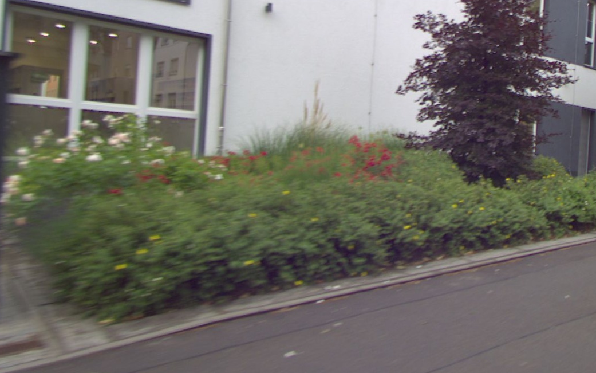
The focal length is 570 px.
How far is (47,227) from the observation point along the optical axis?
17.9ft

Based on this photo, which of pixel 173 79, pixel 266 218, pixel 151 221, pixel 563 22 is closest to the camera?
pixel 151 221

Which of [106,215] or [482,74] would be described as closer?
[106,215]

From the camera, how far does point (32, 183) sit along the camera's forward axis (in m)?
6.19

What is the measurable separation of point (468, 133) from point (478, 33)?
203cm

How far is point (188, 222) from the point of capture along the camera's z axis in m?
4.92

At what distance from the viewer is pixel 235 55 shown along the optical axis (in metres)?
12.1

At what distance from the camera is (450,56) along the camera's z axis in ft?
36.7

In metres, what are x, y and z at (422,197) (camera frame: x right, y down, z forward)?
(1.54, 0.13, 6.90)

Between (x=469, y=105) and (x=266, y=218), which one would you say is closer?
(x=266, y=218)

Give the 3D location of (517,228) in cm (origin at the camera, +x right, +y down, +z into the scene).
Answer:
(285, 53, 713)

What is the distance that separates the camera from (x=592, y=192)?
848 cm

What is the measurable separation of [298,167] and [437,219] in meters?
2.05

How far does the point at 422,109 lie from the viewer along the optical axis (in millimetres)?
12584

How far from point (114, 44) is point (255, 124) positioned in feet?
25.0

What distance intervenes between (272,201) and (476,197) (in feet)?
9.51

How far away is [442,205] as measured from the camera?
6745mm

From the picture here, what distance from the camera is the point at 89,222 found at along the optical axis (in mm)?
4921

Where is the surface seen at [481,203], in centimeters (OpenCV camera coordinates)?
(229, 22, 686)

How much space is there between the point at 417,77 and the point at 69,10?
6878 mm

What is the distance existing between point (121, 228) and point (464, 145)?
25.3ft

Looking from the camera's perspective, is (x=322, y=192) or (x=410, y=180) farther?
(x=410, y=180)

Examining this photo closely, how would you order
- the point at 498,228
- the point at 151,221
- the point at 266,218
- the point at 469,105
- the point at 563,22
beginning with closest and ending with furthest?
the point at 151,221
the point at 266,218
the point at 498,228
the point at 469,105
the point at 563,22
